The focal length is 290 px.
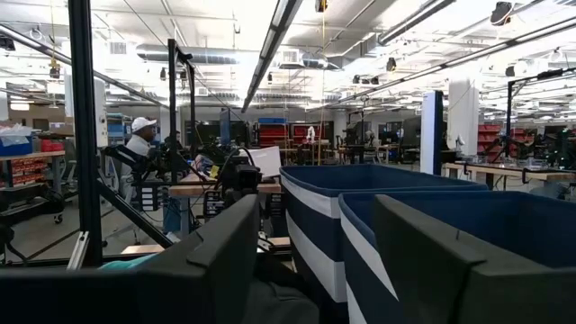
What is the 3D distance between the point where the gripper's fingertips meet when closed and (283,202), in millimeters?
576

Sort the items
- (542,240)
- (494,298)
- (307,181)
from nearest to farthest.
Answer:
(494,298) → (542,240) → (307,181)

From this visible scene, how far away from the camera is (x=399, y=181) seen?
2.186 ft

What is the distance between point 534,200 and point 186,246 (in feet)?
1.53

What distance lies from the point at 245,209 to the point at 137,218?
744 millimetres

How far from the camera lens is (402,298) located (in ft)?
0.28

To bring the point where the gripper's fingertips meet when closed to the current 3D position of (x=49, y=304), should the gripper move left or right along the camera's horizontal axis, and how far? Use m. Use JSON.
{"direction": "left", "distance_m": 0.038}

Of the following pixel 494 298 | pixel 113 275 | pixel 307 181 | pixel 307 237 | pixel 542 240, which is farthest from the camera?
pixel 307 181

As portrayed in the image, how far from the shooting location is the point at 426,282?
73 millimetres

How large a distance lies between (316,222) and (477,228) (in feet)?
0.74

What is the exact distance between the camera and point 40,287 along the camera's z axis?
0.03 metres

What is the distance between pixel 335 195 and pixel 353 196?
0.02 metres

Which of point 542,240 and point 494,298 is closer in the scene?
point 494,298

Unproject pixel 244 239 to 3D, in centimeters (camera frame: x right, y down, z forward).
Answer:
(-1.3, 2.2, 8.4)

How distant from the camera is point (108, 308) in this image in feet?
0.11

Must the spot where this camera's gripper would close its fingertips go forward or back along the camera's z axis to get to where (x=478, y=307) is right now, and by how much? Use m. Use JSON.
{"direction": "back", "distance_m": 0.052}

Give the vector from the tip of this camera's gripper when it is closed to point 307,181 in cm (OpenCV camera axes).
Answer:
(4.0, 2.9, 66.2)

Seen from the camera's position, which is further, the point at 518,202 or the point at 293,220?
the point at 293,220

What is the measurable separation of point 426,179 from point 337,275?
11.65 inches

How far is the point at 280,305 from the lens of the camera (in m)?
0.39

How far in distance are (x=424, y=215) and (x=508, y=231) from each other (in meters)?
0.41

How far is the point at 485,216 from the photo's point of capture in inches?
15.69

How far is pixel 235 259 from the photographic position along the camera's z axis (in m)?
0.08

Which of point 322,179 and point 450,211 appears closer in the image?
point 450,211

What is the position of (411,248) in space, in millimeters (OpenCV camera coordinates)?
(34, 23, 80)

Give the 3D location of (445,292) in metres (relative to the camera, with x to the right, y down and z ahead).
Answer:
(0.036, 0.029, 0.066)

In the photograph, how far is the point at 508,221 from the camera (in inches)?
15.62
